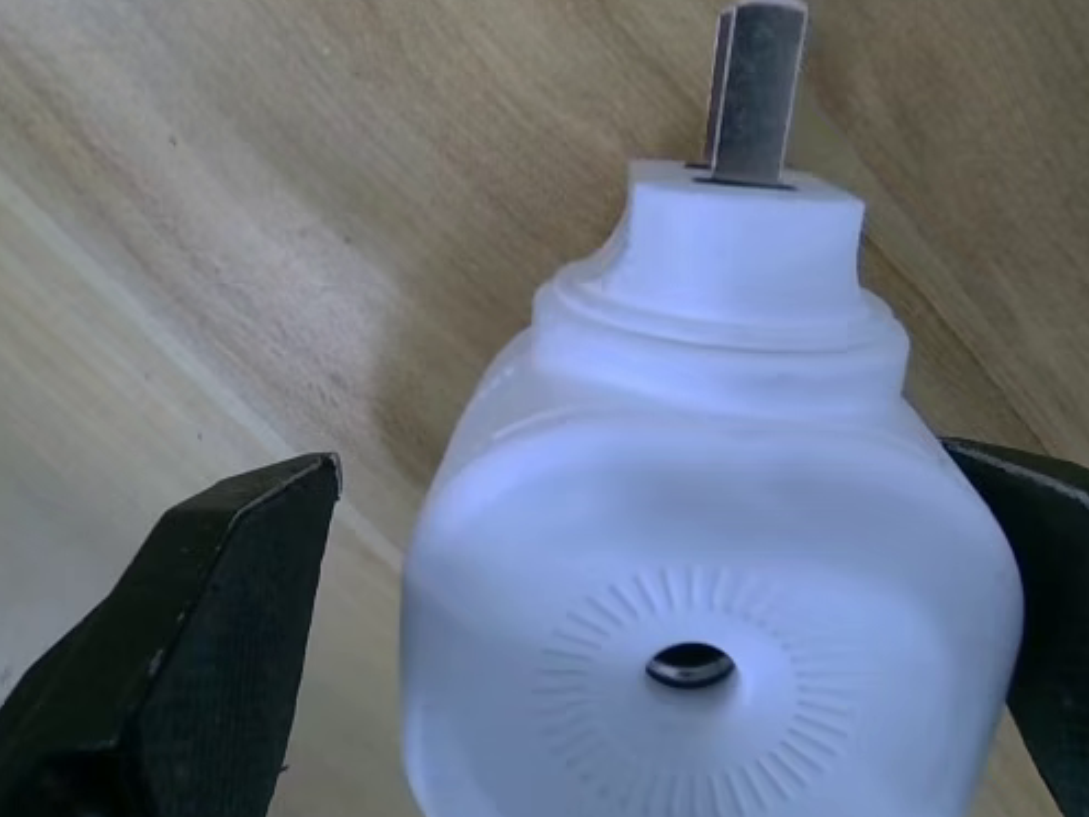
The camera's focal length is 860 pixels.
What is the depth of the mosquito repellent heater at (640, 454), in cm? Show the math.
Physical size: about 4.5 cm
Endpoints: (448, 454), (947, 454)
Apparent size = 947 - 448 = 499 px
Depth = focal length * physical size / apparent size = 860 * 4.5 / 499 = 7.8 cm
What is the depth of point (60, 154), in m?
0.112
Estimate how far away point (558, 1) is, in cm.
9.6
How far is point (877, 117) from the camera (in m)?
0.098
